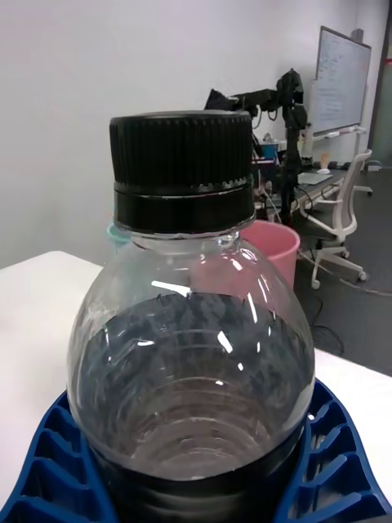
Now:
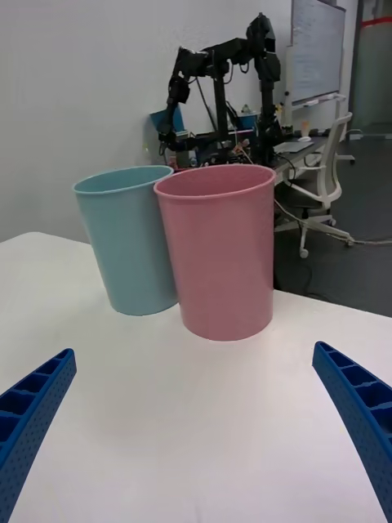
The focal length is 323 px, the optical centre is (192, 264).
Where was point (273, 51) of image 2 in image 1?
[300, 103]
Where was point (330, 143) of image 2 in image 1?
[348, 178]
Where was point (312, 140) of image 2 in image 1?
[330, 173]
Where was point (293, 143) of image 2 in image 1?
[312, 174]
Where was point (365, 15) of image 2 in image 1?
[389, 53]
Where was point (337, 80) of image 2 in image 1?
[359, 113]
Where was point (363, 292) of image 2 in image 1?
[373, 329]
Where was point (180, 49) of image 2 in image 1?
[212, 91]
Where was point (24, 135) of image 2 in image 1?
[55, 153]
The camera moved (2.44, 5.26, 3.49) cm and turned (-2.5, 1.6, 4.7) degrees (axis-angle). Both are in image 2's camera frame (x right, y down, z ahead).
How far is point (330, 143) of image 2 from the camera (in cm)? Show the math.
In image 1: (348, 178)
Lens distortion: small
Corrected for the turn = (348, 178) rotated by (2.5, -1.6, -4.7) degrees = (331, 152)
Shift in y = 152 - 143 = 9 px, too small to triangulate
Depth by eye: about 203.2 cm
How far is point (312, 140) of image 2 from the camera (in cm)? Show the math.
In image 1: (330, 173)
Lens distortion: small
Corrected for the turn = (330, 173) rotated by (2.5, -1.6, -4.7) degrees = (313, 148)
Shift in y = 148 - 140 = 8 px, too small to triangulate
Depth by eye: about 247.3 cm
